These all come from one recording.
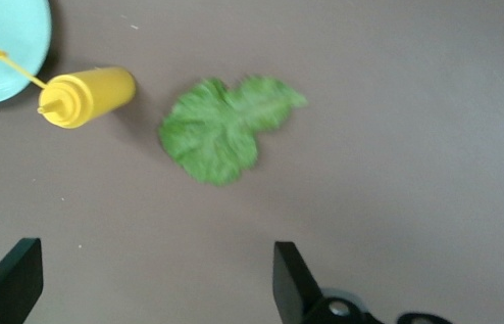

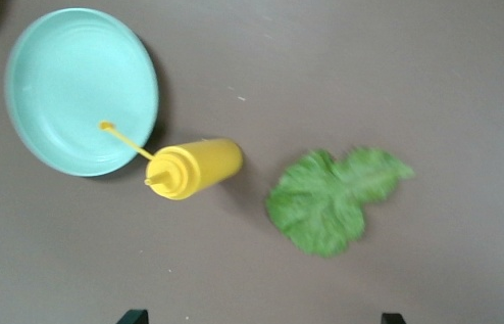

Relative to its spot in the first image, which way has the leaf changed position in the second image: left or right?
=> right
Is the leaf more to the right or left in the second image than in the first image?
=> right
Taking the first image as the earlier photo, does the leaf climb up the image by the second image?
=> no
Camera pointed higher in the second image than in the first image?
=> yes
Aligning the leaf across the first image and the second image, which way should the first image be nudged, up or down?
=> down
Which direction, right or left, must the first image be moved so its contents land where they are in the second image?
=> right
